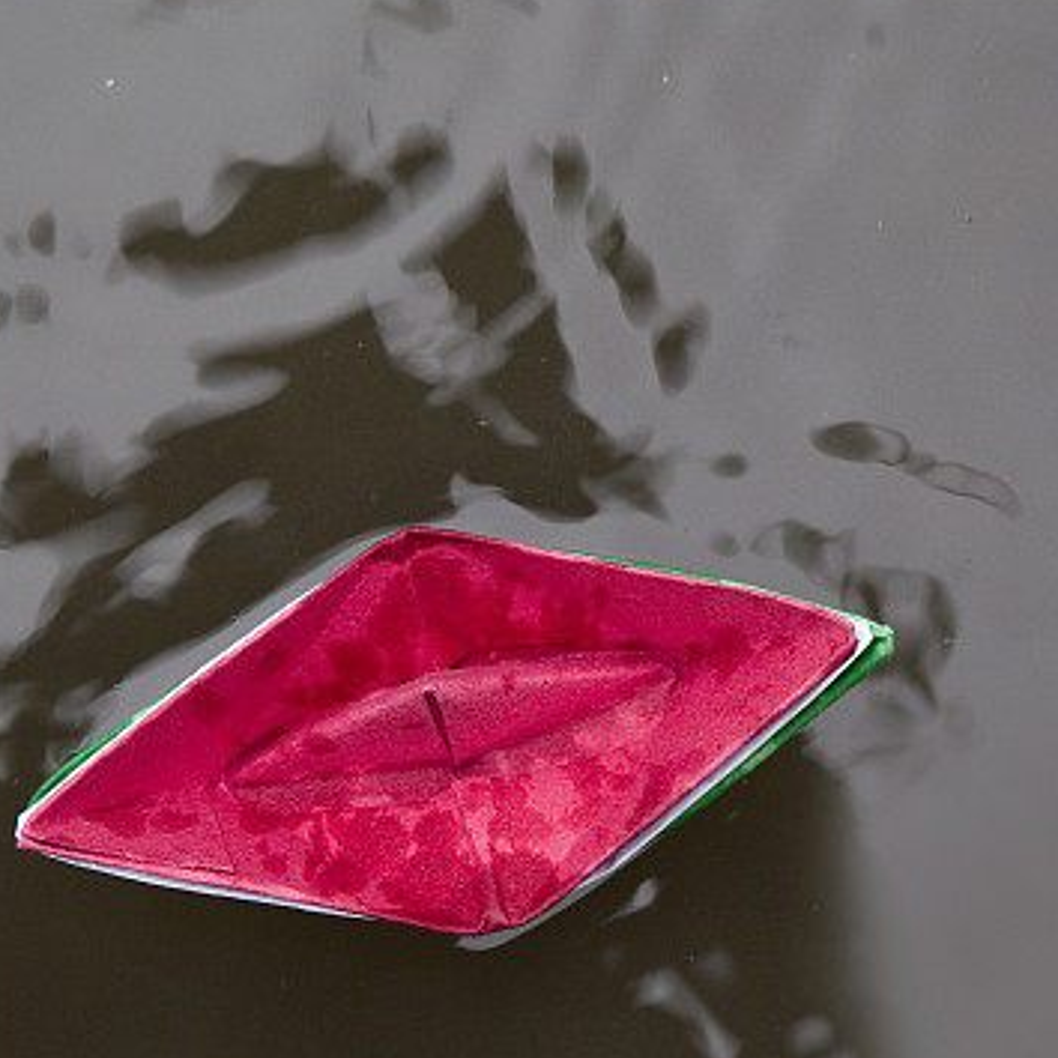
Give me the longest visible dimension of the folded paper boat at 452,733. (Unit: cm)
17.0 cm
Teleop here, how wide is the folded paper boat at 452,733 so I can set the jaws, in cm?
7.9 cm
